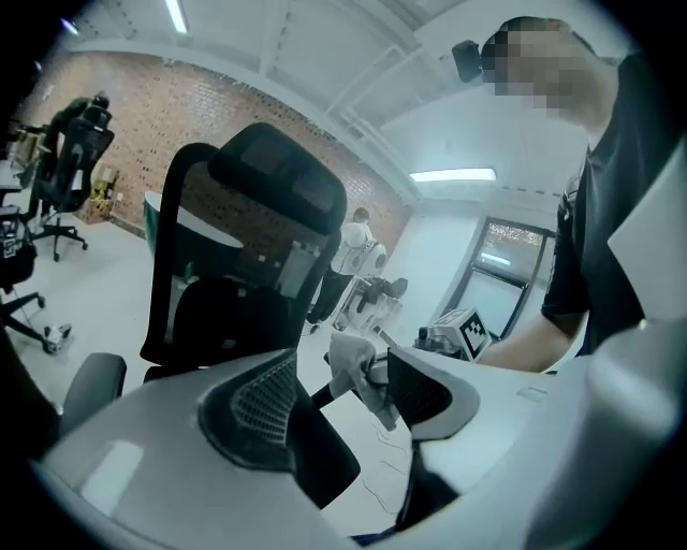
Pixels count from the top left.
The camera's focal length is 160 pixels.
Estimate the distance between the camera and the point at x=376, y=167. 240 centimeters
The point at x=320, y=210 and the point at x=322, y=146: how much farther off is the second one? 157 centimeters
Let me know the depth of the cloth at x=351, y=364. 17 centimeters
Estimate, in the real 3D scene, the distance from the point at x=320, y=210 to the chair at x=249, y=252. 22 centimeters
